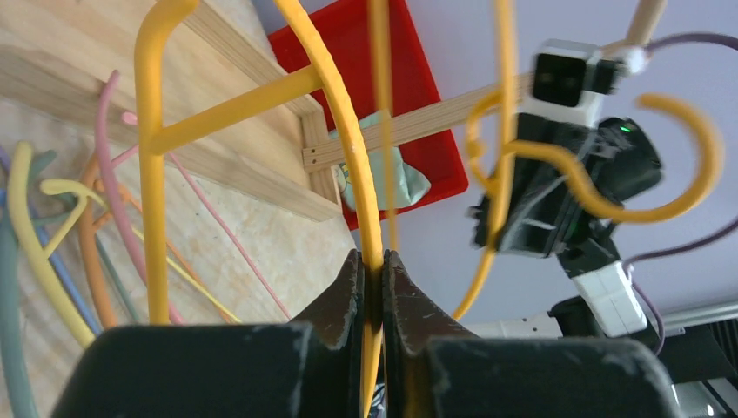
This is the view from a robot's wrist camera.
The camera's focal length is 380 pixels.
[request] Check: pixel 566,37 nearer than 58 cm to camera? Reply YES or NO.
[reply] NO.
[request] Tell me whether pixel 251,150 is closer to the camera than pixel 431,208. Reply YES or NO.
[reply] YES.
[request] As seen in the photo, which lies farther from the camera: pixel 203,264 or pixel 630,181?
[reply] Pixel 203,264.
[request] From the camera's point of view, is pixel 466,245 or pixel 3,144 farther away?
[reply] Pixel 466,245.
